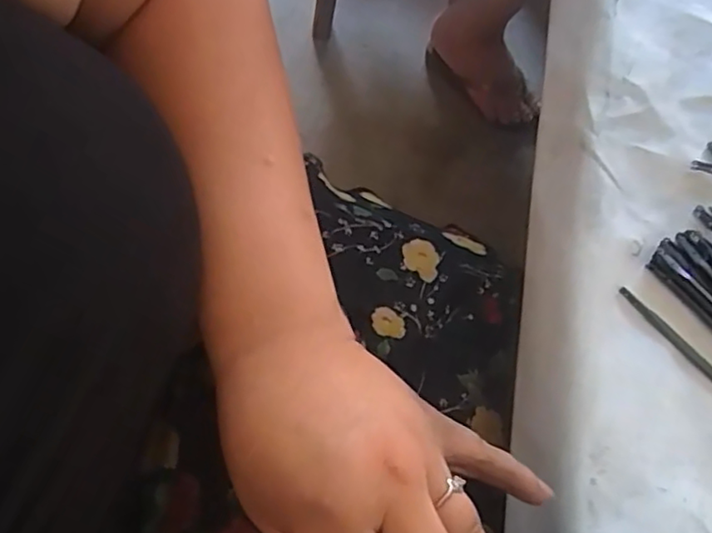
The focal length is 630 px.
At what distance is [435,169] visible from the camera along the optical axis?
1.08 meters

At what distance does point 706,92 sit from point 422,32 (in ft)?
2.15

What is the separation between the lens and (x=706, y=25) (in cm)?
45.9

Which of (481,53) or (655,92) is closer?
(655,92)

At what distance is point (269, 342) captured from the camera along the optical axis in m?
0.25

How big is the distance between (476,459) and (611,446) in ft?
0.41

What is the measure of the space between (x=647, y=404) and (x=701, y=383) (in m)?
0.04

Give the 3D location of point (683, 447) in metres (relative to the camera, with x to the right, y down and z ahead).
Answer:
(0.183, 0.102, 0.346)

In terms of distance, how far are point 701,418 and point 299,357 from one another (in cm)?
24.7

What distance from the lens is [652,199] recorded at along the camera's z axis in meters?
0.41

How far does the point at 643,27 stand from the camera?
0.46 m

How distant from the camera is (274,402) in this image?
23.8 cm

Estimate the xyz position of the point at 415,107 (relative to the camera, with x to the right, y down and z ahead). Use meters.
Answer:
(0.097, -0.257, 1.044)

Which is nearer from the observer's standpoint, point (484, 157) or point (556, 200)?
point (556, 200)

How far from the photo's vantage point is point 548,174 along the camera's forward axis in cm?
44.1

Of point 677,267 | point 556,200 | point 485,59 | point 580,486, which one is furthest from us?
point 485,59

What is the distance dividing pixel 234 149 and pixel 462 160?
800 mm

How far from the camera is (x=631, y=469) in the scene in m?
0.34

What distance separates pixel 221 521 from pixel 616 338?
247mm

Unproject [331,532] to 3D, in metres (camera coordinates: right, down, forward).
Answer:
(-0.009, 0.094, 0.215)

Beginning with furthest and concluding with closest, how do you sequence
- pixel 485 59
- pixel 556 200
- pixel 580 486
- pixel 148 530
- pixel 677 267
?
1. pixel 485 59
2. pixel 556 200
3. pixel 677 267
4. pixel 580 486
5. pixel 148 530

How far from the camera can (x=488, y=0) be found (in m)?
0.97
